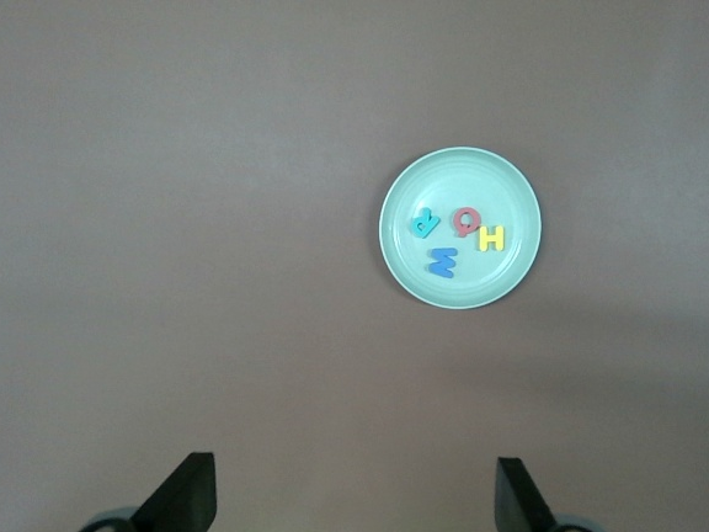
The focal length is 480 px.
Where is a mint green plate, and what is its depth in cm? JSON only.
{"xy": [458, 271], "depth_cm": 62.1}
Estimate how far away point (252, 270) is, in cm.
64.7
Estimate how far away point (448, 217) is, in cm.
61.0
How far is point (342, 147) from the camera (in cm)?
61.0
